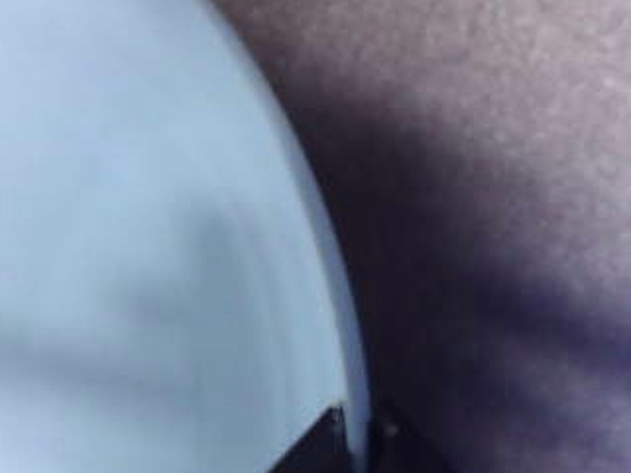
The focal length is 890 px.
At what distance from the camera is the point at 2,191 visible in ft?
0.58

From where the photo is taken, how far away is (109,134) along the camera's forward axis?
0.16 metres

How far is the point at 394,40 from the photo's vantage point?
0.16 meters

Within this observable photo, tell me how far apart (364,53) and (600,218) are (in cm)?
5.2

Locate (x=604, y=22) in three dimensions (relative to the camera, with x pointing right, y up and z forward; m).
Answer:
(0.049, 0.037, 0.151)

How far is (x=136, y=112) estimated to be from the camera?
16.0cm

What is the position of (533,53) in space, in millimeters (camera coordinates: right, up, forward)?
(38, 32, 155)

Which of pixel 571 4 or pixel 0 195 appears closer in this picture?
pixel 571 4

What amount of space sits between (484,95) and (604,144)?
23 millimetres

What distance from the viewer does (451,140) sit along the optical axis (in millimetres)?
159

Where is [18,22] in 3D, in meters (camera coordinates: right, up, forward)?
(-0.053, 0.039, 0.166)

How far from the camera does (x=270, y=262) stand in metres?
0.15

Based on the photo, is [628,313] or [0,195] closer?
[628,313]

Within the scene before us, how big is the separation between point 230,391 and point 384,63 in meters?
0.07

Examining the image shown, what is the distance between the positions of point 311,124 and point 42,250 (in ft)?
0.19

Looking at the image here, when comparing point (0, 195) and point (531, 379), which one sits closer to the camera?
point (531, 379)

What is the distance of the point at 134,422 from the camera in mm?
171

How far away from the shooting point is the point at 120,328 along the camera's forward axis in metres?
0.17

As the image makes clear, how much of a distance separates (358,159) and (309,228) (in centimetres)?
3.2

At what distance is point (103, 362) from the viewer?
172 millimetres

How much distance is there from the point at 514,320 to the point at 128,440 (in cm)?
7.6
